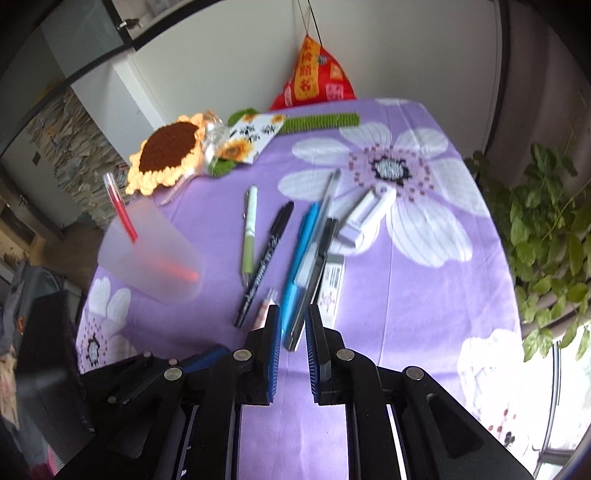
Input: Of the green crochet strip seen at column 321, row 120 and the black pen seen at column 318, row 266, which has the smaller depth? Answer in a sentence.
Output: Out of the green crochet strip seen at column 321, row 120 and the black pen seen at column 318, row 266, closest to the camera is the black pen.
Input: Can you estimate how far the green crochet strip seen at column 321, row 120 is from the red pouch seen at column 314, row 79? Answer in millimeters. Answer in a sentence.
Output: The segment joining the red pouch seen at column 314, row 79 and the green crochet strip seen at column 321, row 120 has a length of 169 mm.
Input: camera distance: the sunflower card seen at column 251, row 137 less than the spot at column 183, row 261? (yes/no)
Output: No.
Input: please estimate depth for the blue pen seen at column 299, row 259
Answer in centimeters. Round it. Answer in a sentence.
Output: The z-distance from the camera to the blue pen seen at column 299, row 259 is 20 cm.
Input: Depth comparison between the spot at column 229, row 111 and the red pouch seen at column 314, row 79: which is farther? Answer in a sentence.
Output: Comparing how far the spot at column 229, row 111 and the red pouch seen at column 314, row 79 are from the camera, the farther is the spot at column 229, row 111.
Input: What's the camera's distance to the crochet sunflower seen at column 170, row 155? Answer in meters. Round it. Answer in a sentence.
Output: The crochet sunflower seen at column 170, row 155 is at a depth of 0.31 m.
